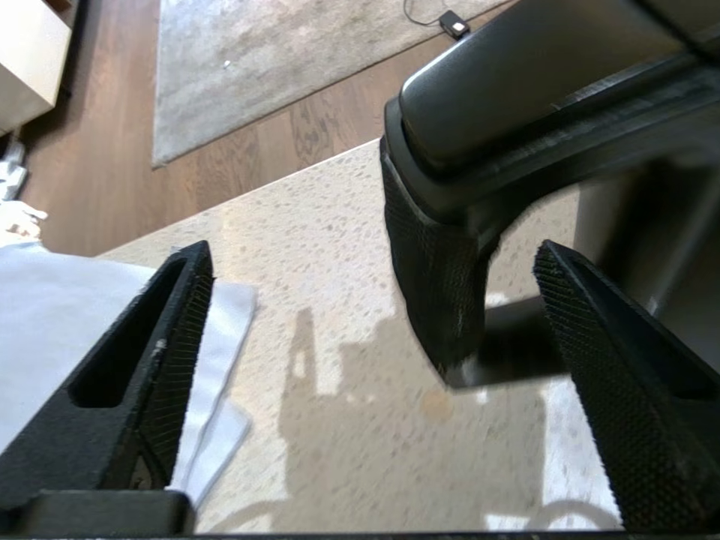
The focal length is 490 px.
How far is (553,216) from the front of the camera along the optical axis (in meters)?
0.259

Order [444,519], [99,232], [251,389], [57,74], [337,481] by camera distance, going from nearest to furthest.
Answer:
[444,519], [337,481], [251,389], [99,232], [57,74]

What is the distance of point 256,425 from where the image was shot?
265 mm

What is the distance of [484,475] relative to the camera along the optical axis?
8.56 inches

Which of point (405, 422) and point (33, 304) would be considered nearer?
point (405, 422)

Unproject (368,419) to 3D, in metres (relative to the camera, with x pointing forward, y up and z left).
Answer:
(0.245, -0.076, -0.004)

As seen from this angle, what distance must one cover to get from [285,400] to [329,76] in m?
1.580

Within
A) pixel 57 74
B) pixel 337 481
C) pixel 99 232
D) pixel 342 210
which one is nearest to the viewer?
pixel 337 481

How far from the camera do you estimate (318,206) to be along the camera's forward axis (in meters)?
0.320

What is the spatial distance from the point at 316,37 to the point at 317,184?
5.437 ft

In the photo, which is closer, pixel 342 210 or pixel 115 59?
pixel 342 210

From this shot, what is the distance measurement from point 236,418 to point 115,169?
1.906 metres

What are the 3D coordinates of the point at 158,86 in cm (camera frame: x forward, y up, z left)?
(201.4, 78.7, 86.7)

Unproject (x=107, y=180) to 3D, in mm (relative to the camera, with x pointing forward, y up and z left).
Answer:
(1864, 360, 1012)

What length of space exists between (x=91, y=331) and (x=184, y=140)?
1.624 metres

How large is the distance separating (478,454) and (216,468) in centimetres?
14.1

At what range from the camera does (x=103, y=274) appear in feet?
1.184

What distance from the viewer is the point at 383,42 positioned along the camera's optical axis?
1.634 metres

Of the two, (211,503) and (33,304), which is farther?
(33,304)

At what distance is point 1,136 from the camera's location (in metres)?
2.253

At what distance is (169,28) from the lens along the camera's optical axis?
7.158ft

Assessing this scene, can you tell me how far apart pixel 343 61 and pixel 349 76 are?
0.282ft

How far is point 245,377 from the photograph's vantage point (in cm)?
28.1
